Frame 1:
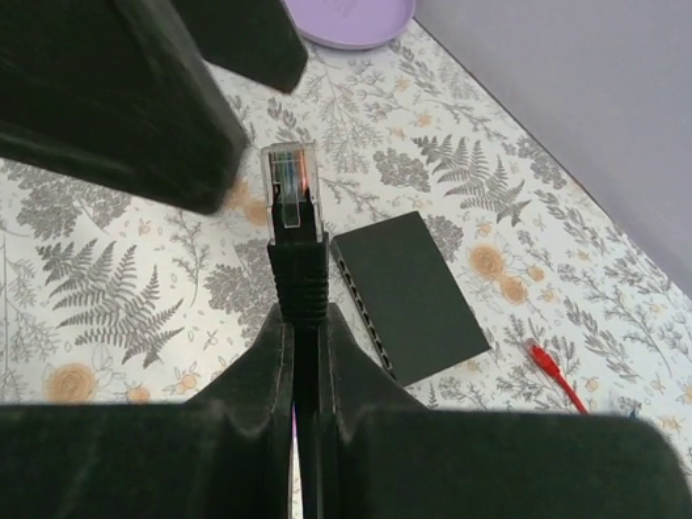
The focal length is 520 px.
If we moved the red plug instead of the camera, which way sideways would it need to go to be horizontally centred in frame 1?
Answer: left
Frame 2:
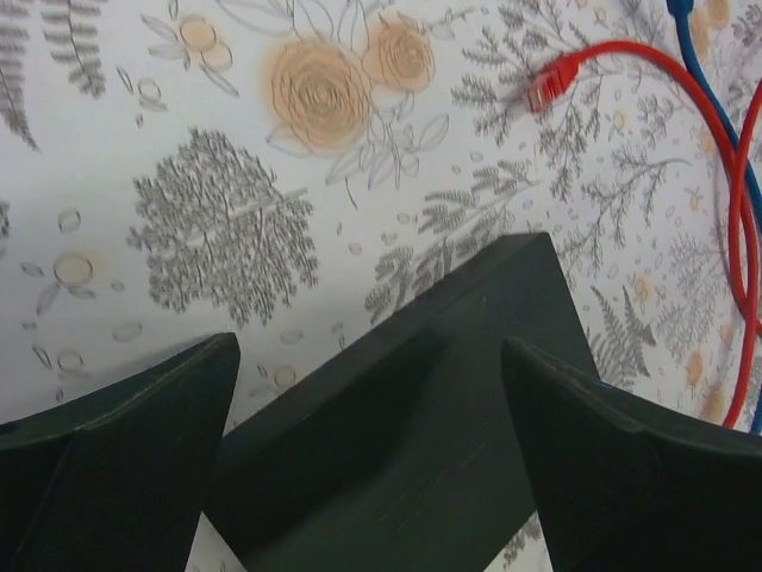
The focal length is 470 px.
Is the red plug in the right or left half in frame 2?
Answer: right
